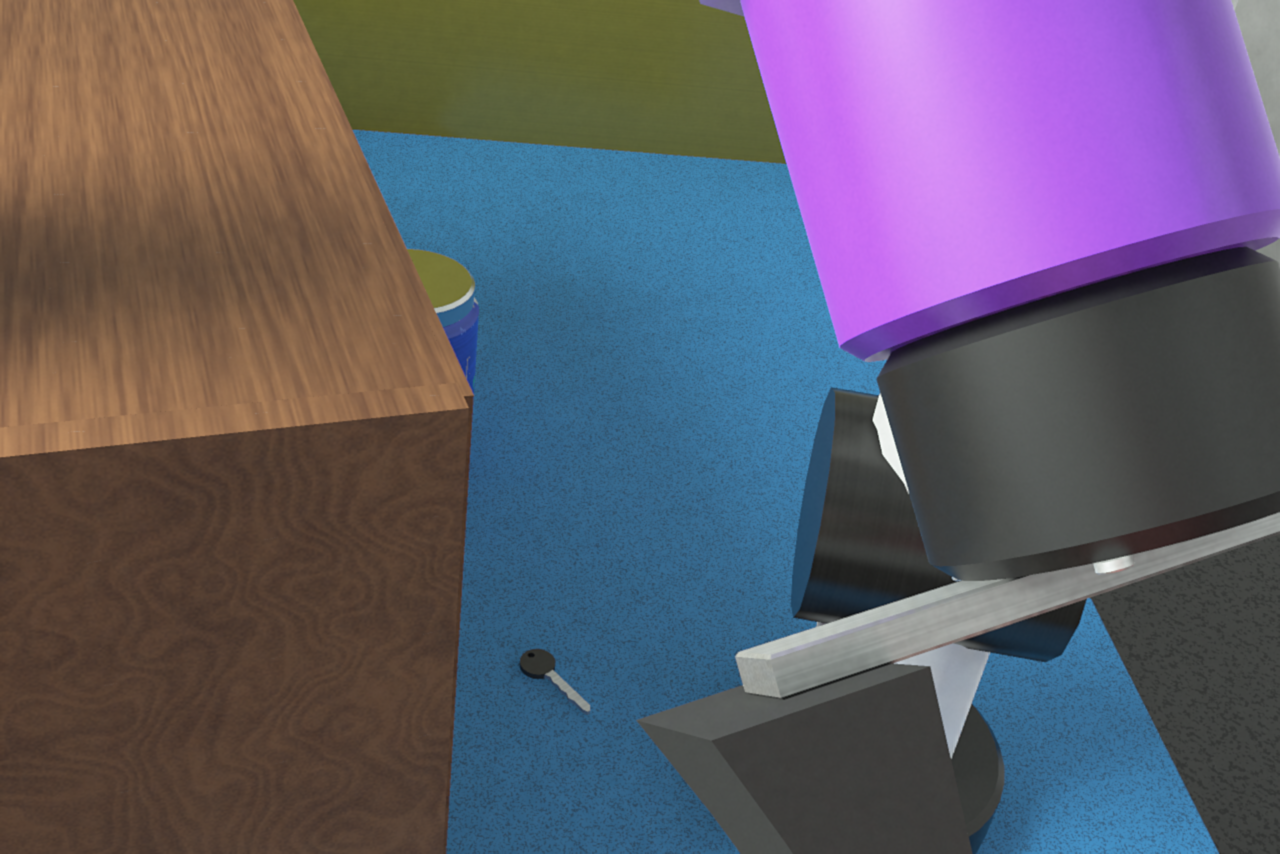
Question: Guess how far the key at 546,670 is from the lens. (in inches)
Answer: 29.2 inches

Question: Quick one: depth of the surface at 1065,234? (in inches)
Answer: 6.7 inches

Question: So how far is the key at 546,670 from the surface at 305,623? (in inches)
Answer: 12.0 inches

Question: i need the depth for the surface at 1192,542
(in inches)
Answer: 7.7 inches

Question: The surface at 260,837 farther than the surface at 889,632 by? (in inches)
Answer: 12.7 inches

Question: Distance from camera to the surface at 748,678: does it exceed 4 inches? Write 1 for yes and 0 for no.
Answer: 1

